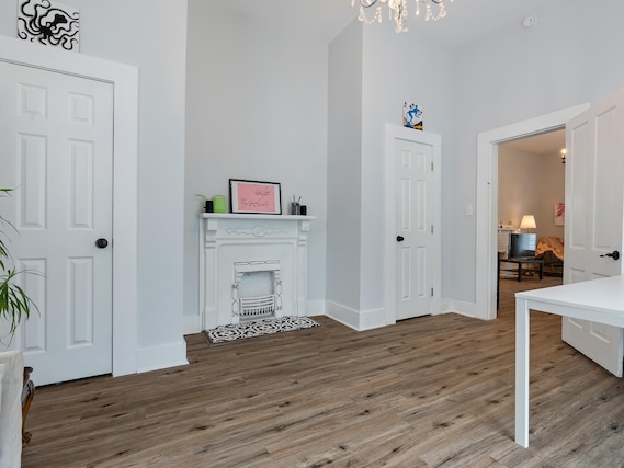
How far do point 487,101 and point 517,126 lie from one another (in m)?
0.53

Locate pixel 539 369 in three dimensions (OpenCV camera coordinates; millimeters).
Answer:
(1668, 997, 2298)

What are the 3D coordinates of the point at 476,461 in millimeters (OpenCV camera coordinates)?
(718, 993, 1373)

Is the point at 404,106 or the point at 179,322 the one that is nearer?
the point at 179,322

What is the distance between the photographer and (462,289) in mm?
3900

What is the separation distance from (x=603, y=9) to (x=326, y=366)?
3.81 m

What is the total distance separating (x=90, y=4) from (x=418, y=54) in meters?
3.20

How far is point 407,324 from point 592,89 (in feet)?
9.16

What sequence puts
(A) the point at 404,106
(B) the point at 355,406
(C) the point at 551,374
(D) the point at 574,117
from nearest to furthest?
(B) the point at 355,406 < (C) the point at 551,374 < (D) the point at 574,117 < (A) the point at 404,106

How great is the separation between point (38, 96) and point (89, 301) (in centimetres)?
135

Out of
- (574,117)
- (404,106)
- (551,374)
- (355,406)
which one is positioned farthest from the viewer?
(404,106)

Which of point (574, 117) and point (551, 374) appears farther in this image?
point (574, 117)

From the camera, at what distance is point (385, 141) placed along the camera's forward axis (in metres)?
3.48

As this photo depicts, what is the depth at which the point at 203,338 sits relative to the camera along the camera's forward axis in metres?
3.07

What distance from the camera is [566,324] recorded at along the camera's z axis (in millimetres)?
2849

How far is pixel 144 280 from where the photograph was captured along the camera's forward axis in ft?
7.71

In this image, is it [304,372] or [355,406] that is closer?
[355,406]

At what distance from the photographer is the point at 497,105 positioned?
359 centimetres

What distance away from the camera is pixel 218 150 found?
341 cm

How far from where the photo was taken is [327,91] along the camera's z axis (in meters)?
3.97

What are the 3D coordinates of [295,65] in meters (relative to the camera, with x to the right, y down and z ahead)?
(-0.19, -1.99, 3.78)

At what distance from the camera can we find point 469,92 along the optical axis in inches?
153

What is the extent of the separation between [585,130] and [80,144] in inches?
152
